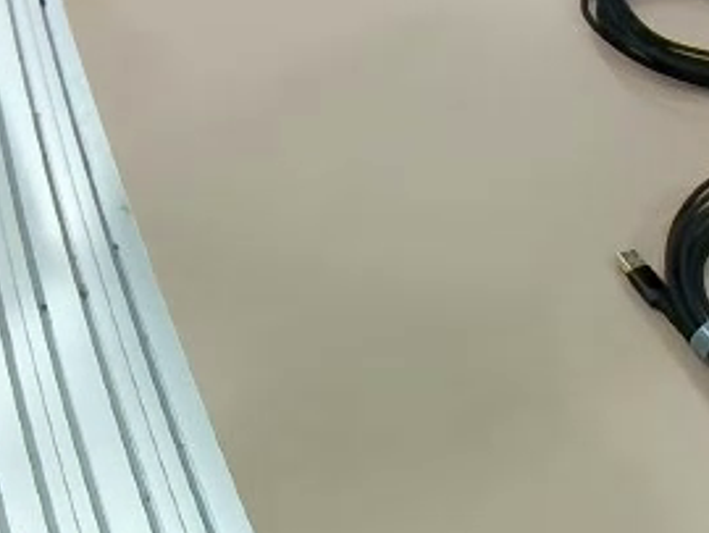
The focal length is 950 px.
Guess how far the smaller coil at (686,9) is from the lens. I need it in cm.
Roughly 60.7 cm.
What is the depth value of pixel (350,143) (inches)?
I'd estimate 20.6 in.
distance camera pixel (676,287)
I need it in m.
It's roughly 0.441 m from the lens.
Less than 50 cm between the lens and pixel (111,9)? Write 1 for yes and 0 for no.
0
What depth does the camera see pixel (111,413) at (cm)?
Approximately 58.4 cm.
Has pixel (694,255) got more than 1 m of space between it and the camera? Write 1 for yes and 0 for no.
0
